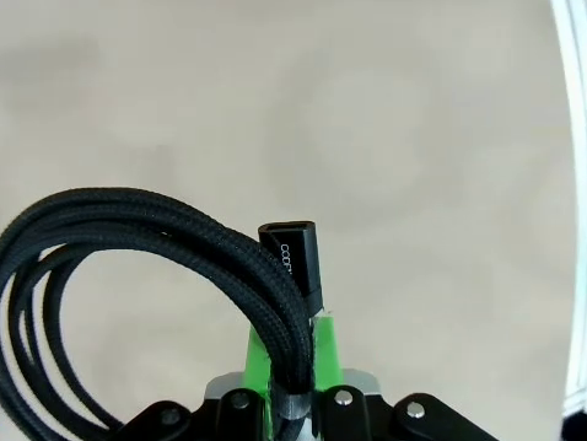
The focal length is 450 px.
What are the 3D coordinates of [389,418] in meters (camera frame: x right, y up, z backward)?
(0.024, -0.049, -0.102)

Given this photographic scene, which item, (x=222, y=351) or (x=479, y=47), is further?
(x=222, y=351)

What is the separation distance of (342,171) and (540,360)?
26.4cm

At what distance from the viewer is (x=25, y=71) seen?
0.811 ft

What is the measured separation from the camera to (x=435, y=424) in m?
0.09

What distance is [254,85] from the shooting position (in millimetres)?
264

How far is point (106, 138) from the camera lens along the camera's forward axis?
267 millimetres

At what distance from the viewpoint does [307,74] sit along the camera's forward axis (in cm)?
26.5

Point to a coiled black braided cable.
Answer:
(136,286)

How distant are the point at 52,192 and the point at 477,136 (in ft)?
0.96

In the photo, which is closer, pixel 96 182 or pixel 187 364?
pixel 96 182

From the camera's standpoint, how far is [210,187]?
28.3 centimetres

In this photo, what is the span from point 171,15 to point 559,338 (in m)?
0.41

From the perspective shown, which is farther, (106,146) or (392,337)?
(392,337)

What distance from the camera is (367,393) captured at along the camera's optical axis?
0.11m

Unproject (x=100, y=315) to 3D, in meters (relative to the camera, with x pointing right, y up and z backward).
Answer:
(-0.145, -0.070, -0.308)

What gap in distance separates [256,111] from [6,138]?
0.575 ft

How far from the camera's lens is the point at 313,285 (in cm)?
13.8
